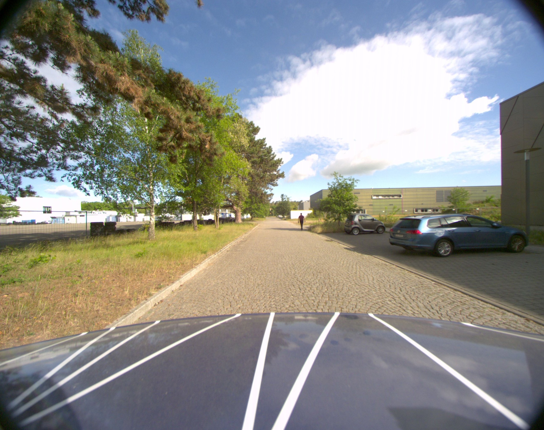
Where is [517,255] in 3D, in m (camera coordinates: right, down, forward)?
(8.53, 1.40, 6.56)

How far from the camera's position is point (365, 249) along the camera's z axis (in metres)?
9.27

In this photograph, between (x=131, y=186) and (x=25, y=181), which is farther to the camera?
(x=131, y=186)

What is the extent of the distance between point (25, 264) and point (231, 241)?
25.6 ft

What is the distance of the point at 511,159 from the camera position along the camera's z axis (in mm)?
14902

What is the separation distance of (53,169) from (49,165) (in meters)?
0.16

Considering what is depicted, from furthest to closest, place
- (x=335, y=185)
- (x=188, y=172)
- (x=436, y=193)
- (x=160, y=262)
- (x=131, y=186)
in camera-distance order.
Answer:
(x=436, y=193)
(x=335, y=185)
(x=188, y=172)
(x=131, y=186)
(x=160, y=262)

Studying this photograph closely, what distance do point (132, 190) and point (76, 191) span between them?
210 cm

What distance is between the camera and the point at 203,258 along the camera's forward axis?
704 centimetres

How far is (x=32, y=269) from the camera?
5.04 meters

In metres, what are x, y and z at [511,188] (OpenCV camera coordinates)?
(18.74, -2.05, 14.88)

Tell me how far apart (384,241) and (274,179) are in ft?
67.9

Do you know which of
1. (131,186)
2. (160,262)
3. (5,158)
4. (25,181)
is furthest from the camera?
(131,186)

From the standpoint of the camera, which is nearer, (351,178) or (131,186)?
(131,186)

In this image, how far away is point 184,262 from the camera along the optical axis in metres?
6.13

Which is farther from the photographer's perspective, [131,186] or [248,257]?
[131,186]

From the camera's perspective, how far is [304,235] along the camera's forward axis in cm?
1513

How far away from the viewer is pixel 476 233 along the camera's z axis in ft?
21.4

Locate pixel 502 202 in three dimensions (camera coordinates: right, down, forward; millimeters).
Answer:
(18710, -1023, 15403)

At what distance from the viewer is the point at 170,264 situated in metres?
5.62

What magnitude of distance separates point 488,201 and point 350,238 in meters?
67.8

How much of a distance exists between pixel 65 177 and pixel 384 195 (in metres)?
80.5

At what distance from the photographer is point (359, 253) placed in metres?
8.41
